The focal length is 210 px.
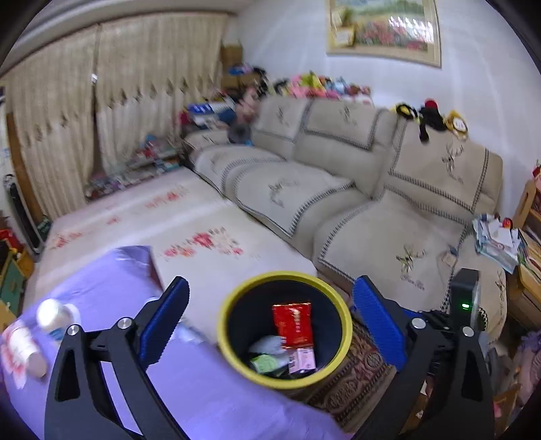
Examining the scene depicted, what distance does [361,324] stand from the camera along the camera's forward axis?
36.19 inches

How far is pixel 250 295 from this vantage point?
0.389m

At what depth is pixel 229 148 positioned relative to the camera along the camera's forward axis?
175.6 centimetres

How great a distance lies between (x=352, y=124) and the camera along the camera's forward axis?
1203 mm

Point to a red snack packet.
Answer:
[292,325]

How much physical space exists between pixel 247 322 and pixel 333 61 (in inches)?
75.34

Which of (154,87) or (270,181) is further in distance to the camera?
(154,87)

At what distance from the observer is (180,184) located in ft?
5.999

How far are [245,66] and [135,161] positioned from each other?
1682 mm

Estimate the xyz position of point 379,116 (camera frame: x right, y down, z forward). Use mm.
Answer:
(715, -692, 1084)

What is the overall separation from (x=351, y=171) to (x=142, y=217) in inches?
60.75

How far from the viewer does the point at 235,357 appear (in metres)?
0.262

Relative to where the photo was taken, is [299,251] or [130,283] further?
[299,251]

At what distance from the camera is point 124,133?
189.3cm

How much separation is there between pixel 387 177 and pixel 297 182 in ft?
1.828

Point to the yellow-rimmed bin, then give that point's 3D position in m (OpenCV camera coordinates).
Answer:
(284, 276), at (0.031, 0.105, 0.401)

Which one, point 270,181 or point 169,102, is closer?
point 270,181

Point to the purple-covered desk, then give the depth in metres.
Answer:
(112, 288), 0.282 metres

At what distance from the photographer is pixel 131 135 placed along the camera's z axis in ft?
6.432

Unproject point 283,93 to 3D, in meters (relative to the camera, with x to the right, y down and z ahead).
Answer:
(0.142, -1.258, 1.739)
